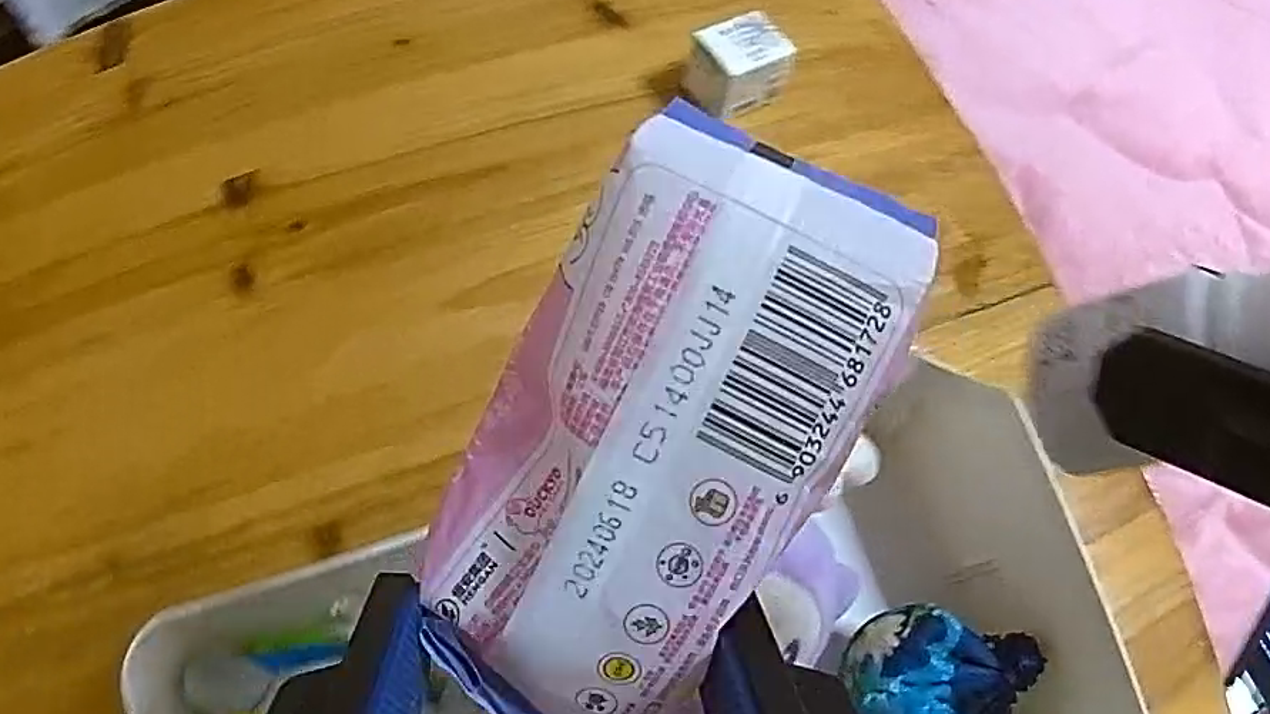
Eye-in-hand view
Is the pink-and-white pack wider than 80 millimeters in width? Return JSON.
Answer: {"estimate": false}
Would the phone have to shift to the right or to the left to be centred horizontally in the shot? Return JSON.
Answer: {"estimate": "left"}
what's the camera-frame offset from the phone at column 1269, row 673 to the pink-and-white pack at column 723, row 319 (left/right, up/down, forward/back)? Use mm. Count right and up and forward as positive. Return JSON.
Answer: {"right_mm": -500, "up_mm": 223, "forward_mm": -356}
